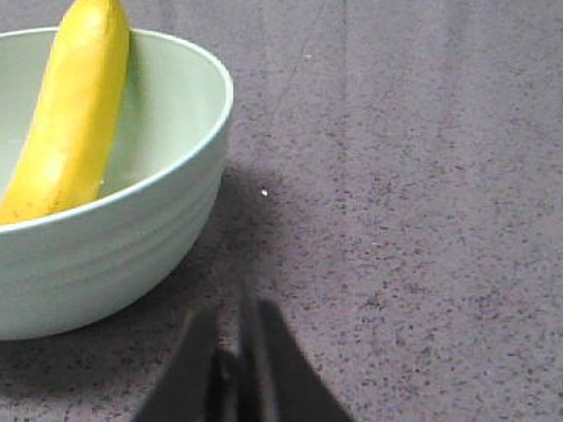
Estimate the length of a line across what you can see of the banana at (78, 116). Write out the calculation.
True span ≈ 4.2 cm
Endpoints: (38, 102), (116, 129)
Span in the image = √((116 − 38)² + (129 − 102)²) = 83 px
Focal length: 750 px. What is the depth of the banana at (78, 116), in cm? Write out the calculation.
Depth = focal length × true span ÷ span in the image = 750 × 4.2 ÷ 83 = 38.0 cm
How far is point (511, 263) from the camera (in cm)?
37.4
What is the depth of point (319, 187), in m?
0.445
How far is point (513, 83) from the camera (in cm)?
54.3
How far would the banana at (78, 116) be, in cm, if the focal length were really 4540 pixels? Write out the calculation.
Depth = focal length × true span ÷ span in the image = 4540 × 4.2 ÷ 83 = 229.7 cm
